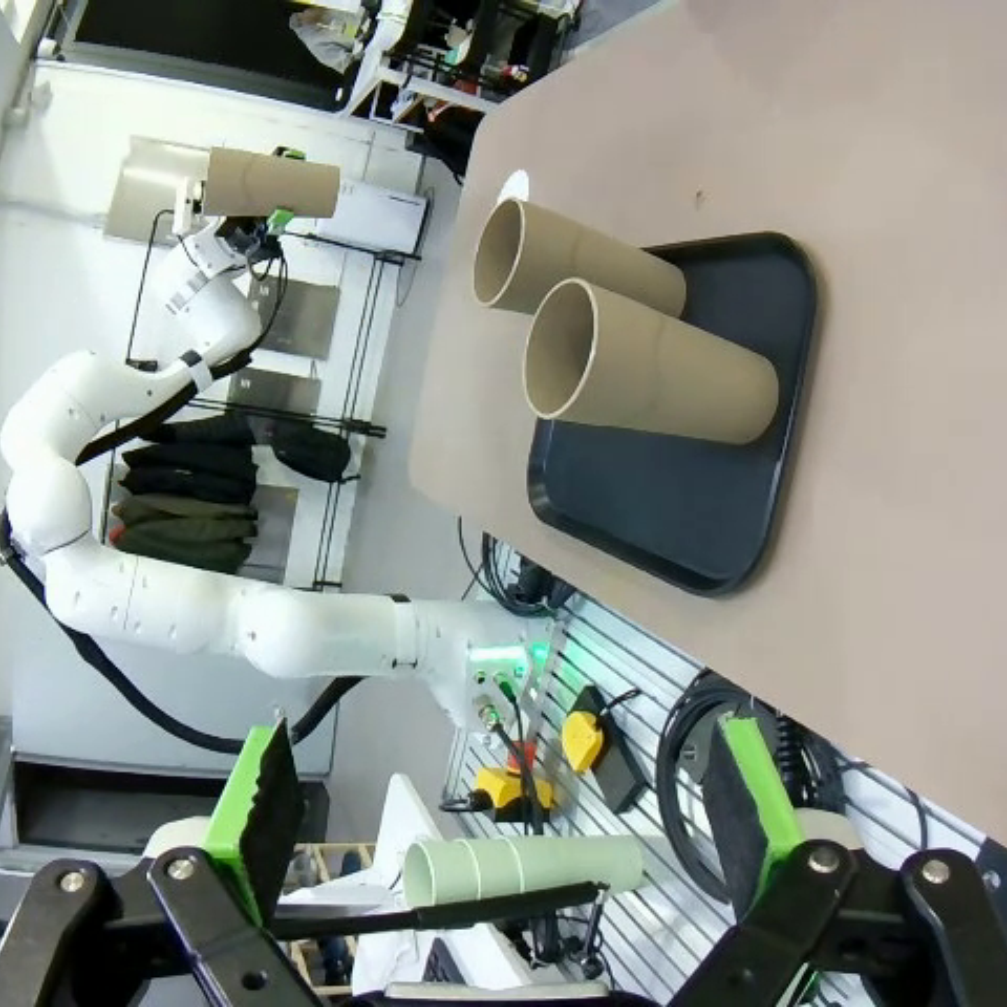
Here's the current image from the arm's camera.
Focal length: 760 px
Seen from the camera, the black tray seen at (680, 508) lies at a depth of 571 mm.
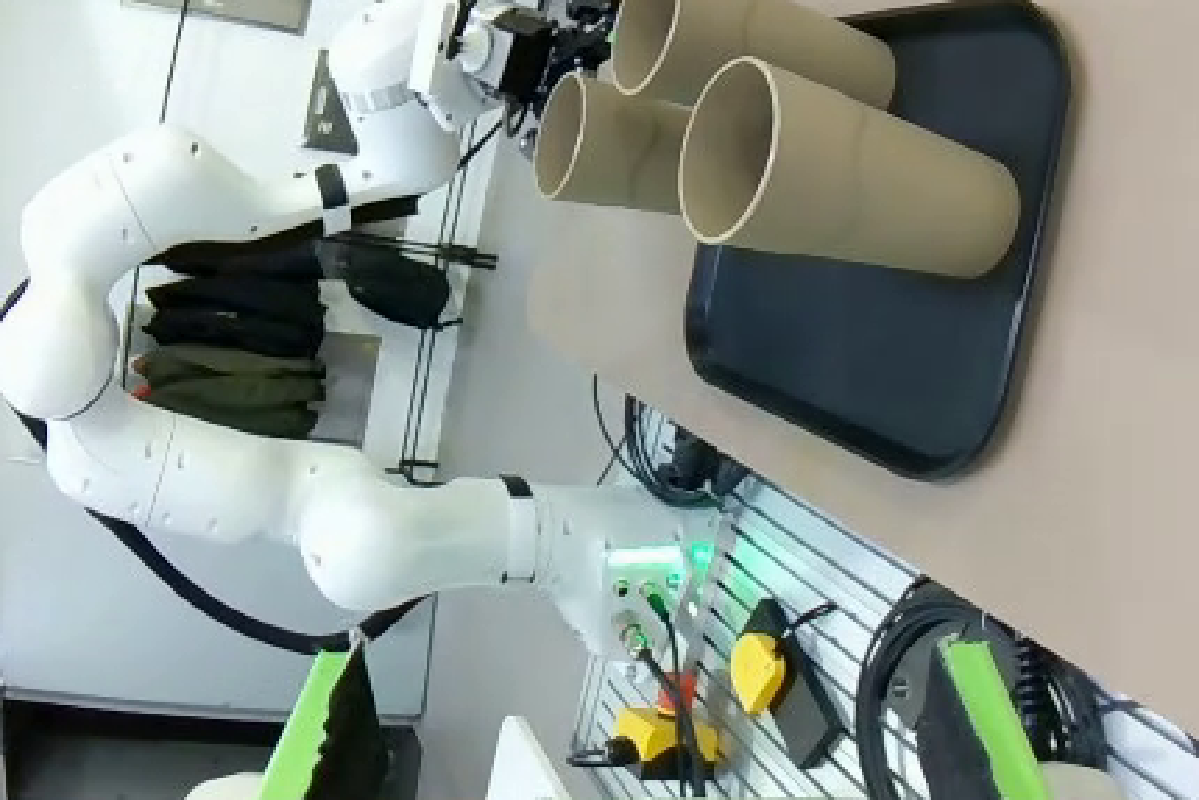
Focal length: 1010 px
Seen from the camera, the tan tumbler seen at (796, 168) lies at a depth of 412 mm.
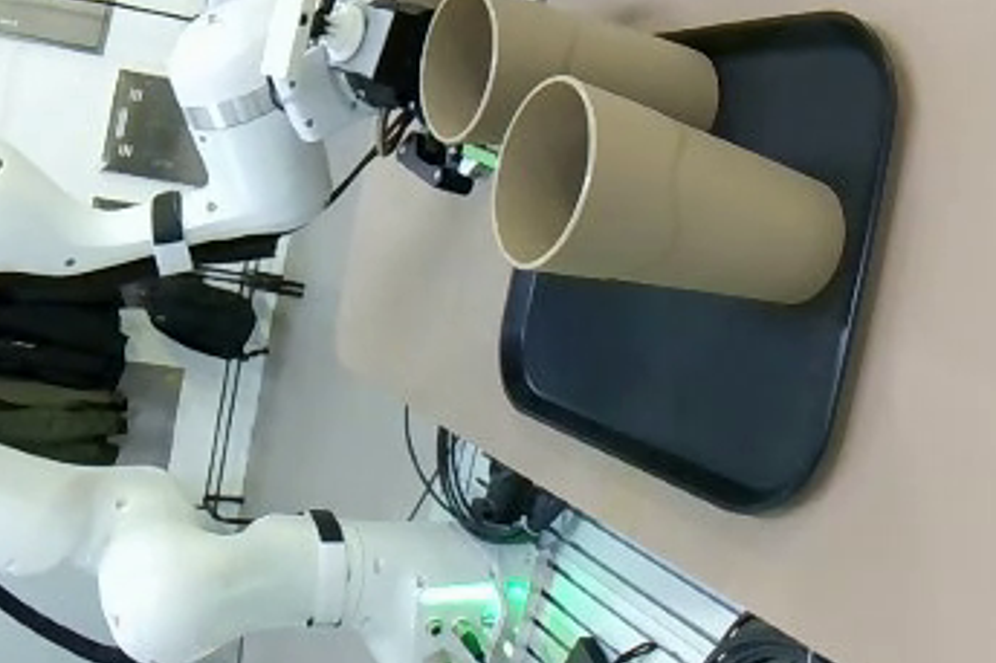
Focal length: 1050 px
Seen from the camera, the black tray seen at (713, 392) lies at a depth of 570 mm.
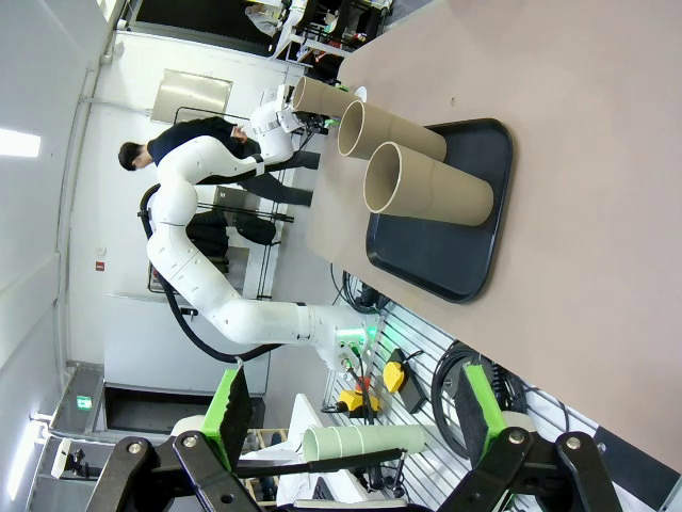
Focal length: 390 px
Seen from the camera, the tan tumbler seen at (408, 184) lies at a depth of 413 mm.
